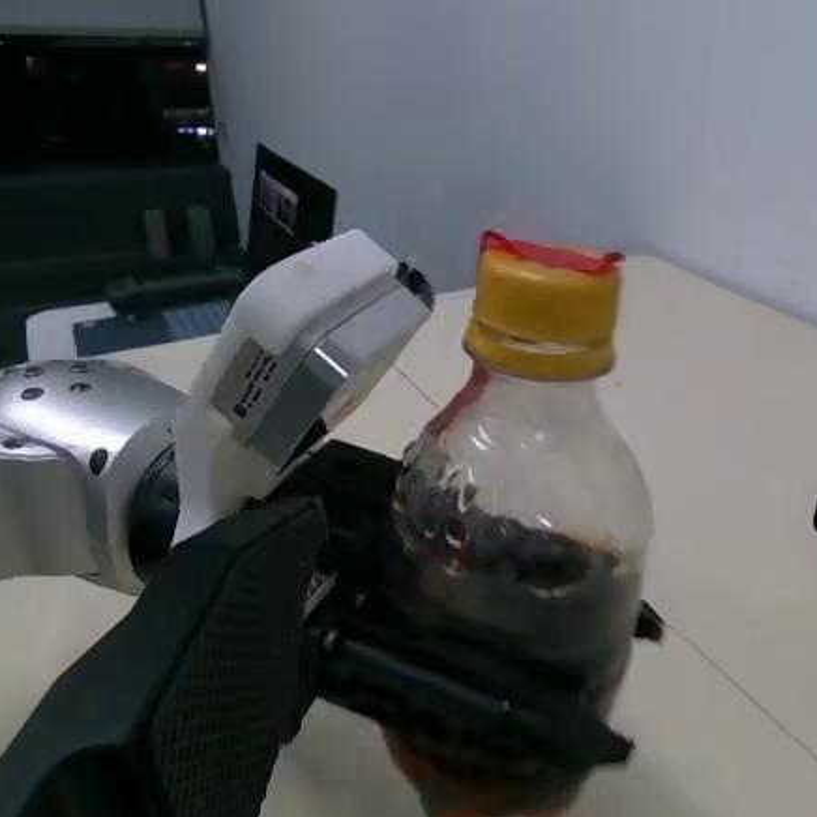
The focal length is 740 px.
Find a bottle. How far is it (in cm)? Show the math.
Position in the image: (519, 497)
Edge pixels: (501, 644), (568, 249)
Size in the image = √((568 - 501)² + (644 - 249)²) = 401 px
True size ≈ 8.0 cm
Depth = focal length × true size / size in the image = 740 × 8.0 / 401 = 14.8 cm
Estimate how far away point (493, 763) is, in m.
0.16
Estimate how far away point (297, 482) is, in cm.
18.5
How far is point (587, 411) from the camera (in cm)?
14.9
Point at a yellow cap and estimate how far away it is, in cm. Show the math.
Position in the image: (546, 308)
Edge pixels: (476, 300), (614, 323)
Size in the image = √((614 - 476)² + (323 - 300)²) = 140 px
True size ≈ 2.6 cm
Depth = focal length × true size / size in the image = 740 × 2.6 / 140 = 13.7 cm
